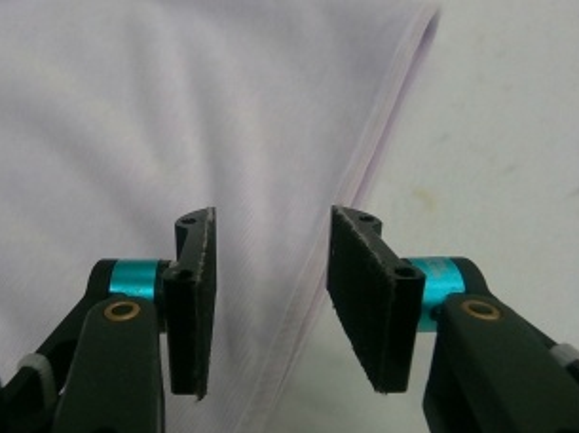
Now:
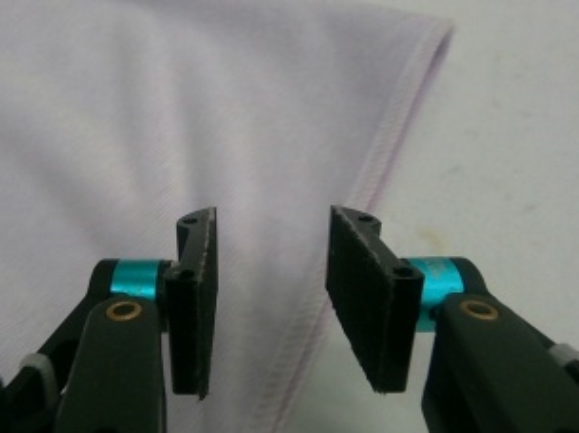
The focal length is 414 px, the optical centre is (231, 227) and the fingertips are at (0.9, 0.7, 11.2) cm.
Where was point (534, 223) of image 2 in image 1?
[515, 181]
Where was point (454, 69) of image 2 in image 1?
[442, 48]
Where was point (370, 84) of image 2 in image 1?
[365, 63]
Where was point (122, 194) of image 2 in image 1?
[143, 165]
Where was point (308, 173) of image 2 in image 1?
[312, 144]
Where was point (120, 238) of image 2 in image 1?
[145, 202]
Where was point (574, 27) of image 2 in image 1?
[550, 9]
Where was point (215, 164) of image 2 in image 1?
[227, 137]
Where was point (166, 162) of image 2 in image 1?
[181, 136]
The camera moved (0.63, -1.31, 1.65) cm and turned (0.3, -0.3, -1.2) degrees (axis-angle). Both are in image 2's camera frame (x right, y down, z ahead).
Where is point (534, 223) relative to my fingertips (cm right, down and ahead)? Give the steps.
Match in image 1: (515, 181)
Lens distortion: small
Corrected for the turn = (515, 181) rotated by (-0.3, 0.3, 1.2) degrees = (519, 189)
Parallax in y = 189 − 223 = -34 px
Pixels from centre = 189 − 227 = -38 px
Depth = (focal length × move down − pixels from centre × move ahead) / parallax = (414 × (-1.31) − (-38) × 1.65) / (-34) = (-542.34 − (-62.7)) / (-34) = -479.64 / (-34) = 14.1 cm
Right of the camera = (x − centre x) × depth / focal length = (534 − 231) × 14.1 / 414 = 10.3 cm
Down from the camera = (y − centre y) × depth / focal length = (223 − 227) × 14.1 / 414 = -0.1 cm
Offset = (right, down, depth) − fingertips = (10.3, -0.1, 14.1) − (0.9, 0.7, 11.2) = (9.4, -0.8, 2.9) cm
Between the fingers? no
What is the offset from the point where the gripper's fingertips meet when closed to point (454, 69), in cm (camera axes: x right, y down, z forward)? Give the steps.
Match in image 1: (442, 48)
Lens distortion: small
Corrected for the turn = (442, 48) rotated by (-0.3, 0.3, 1.2) degrees = (448, 55)
Parallax in y = 55 − 69 = -14 px
Pixels from centre = 55 − 227 = -172 px
Depth = (focal length × move down − pixels from centre × move ahead) / parallax = (414 × (-1.31) − (-172) × 1.65) / (-14) = (-542.34 − (-283.8)) / (-14) = -258.54 / (-14) = 18.5 cm
Right of the camera = (x − centre x) × depth / focal length = (454 − 231) × 18.5 / 414 = 10.0 cm
Down from the camera = (y − centre y) × depth / focal length = (69 − 227) × 18.5 / 414 = -7.1 cm
Offset = (right, down, depth) − fingertips = (10.0, -7.1, 18.5) − (0.9, 0.7, 11.2) = (9.1, -7.8, 7.3) cm
Between the fingers? no
